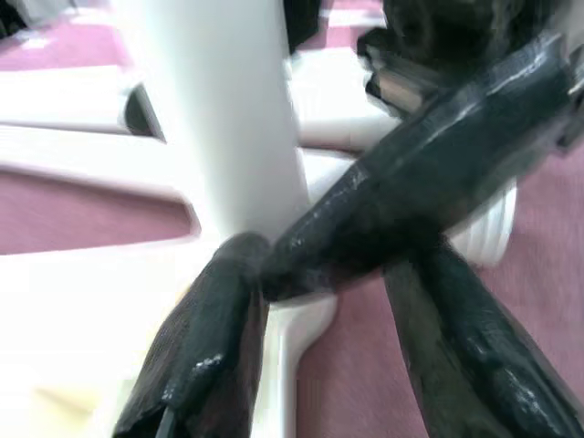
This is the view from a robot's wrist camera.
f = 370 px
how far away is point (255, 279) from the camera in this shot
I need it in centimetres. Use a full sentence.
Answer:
The camera sees point (255, 279) at a depth of 7.5 centimetres.
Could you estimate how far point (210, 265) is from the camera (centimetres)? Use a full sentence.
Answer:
Point (210, 265) sits 7.9 centimetres from the camera.
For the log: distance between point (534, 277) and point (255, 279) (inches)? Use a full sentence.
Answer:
Measured point to point, point (534, 277) and point (255, 279) are 5.7 inches apart.
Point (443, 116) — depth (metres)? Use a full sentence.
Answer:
In camera coordinates, point (443, 116) has a depth of 0.061 metres.
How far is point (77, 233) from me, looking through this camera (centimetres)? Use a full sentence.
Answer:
In camera coordinates, point (77, 233) has a depth of 22.2 centimetres.
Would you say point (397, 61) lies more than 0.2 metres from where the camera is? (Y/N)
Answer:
N
